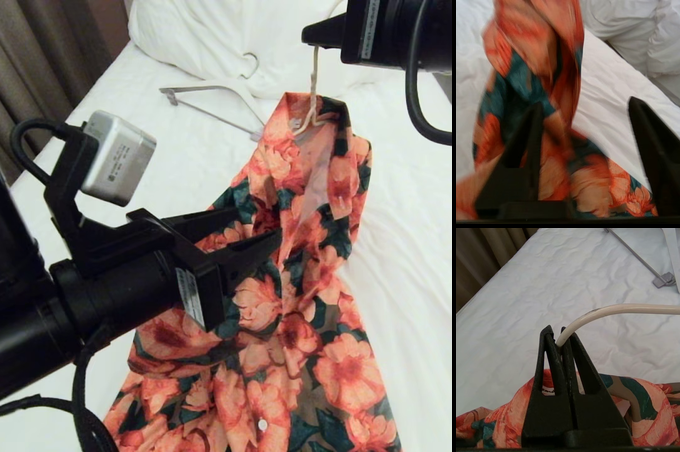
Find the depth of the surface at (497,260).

about 145.7 centimetres

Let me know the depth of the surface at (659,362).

about 48.6 centimetres

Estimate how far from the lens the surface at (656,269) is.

about 63.2 centimetres

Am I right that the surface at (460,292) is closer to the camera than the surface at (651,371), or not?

no

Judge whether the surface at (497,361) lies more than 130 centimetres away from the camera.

no

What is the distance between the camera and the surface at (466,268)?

about 138.1 centimetres

